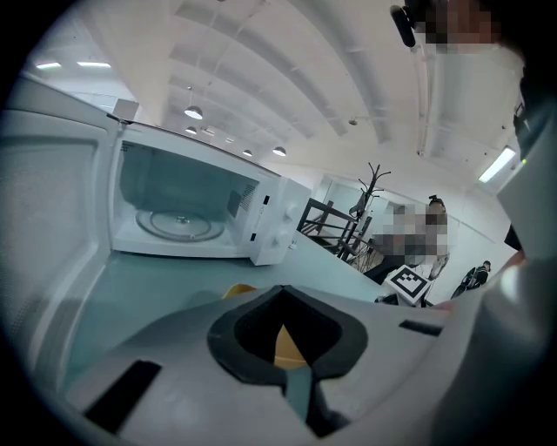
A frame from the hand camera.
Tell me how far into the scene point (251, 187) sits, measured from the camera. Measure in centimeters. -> I'd say 32 centimeters.
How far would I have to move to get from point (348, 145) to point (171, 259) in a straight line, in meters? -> That's roughly 5.55 meters.
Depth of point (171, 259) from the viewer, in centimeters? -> Close to 25 centimeters.
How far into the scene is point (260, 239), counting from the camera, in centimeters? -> The depth is 34 centimeters.
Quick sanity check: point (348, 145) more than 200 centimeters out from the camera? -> yep
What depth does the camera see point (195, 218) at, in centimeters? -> The depth is 39 centimeters.
